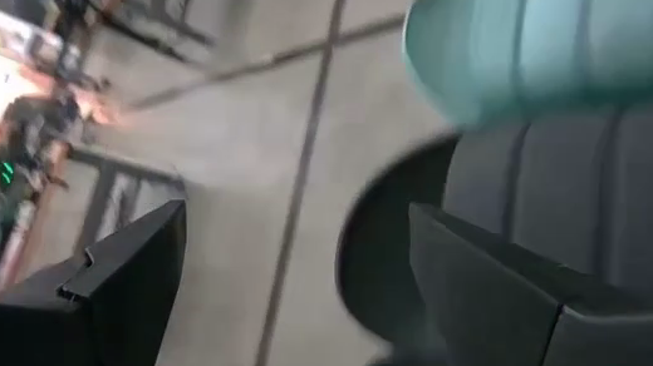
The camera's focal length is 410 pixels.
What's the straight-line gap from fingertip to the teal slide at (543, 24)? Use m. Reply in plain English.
Close to 0.119m.
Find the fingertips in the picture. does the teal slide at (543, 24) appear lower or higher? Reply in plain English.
In the picture, the teal slide at (543, 24) appears higher than the fingertips.
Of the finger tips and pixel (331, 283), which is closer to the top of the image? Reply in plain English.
The finger tips are nearer the top of the image than pixel (331, 283).
